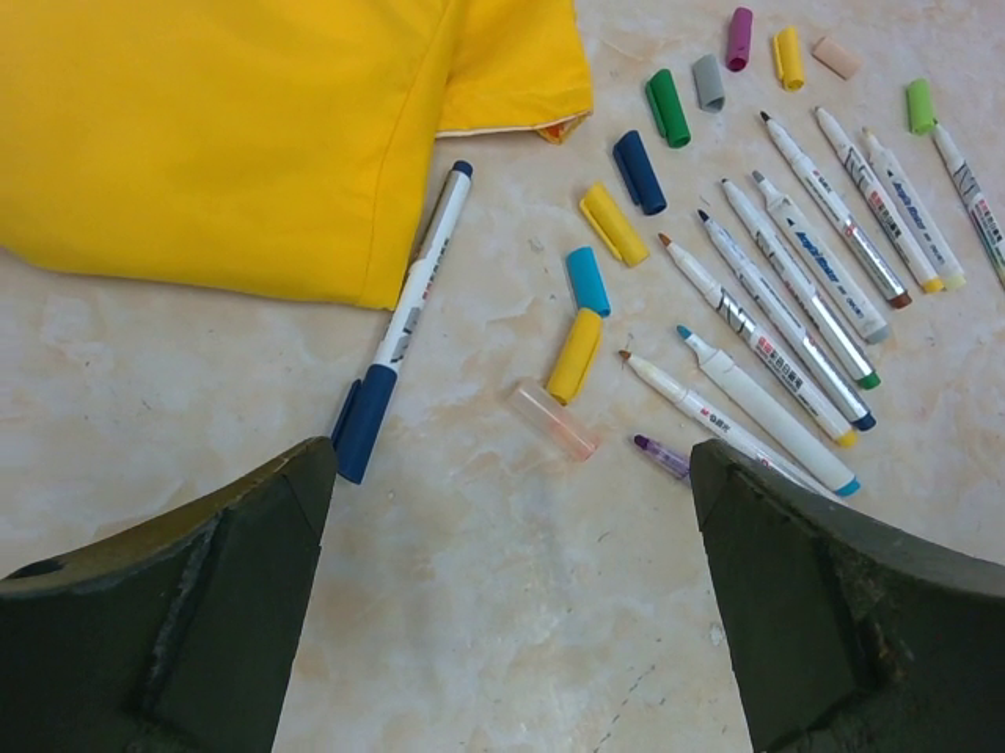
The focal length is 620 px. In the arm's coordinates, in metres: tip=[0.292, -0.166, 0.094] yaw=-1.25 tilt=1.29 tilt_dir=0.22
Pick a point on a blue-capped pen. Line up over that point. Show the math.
Blue-capped pen: pixel (401, 322)
Going straight down, the gripper lands at: (442, 513)
Gap right in the image ≈ -0.023 m
Gap up in the image ≈ 0.065 m
Image right, in the arm's axes = (cos(yaw), sin(yaw)) = (cos(-1.25), sin(-1.25)) = (0.315, -0.949)
Image up, in the arm's axes = (-sin(yaw), cos(yaw)) = (0.949, 0.315)
Move = gap right × image right + gap up × image up = -0.023 × (0.315, -0.949) + 0.065 × (0.949, 0.315) = (0.054, 0.042) m
Target = tip + move = (0.292, -0.166) + (0.054, 0.042) = (0.346, -0.124) m
Distance to move = √(0.054² + 0.042²) = 0.068 m
Already lined up (within 0.02 m)? 0.068 ≥ 0.02, so no
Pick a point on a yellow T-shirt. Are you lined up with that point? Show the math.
Yellow T-shirt: pixel (236, 127)
Going straight down, the gripper lands at: (442, 513)
Gap right in the image ≈ -0.085 m
Gap up in the image ≈ 0.110 m
Image right, in the arm's axes = (cos(yaw), sin(yaw)) = (cos(-1.25), sin(-1.25)) = (0.315, -0.949)
Image up, in the arm's axes = (-sin(yaw), cos(yaw)) = (0.949, 0.315)
Move = gap right × image right + gap up × image up = -0.085 × (0.315, -0.949) + 0.110 × (0.949, 0.315) = (0.078, 0.115) m
Target = tip + move = (0.292, -0.166) + (0.078, 0.115) = (0.370, -0.051) m
Distance to move = √(0.078² + 0.115²) = 0.139 m
Lined up (within 0.02 m)? 0.139 ≥ 0.02, so no
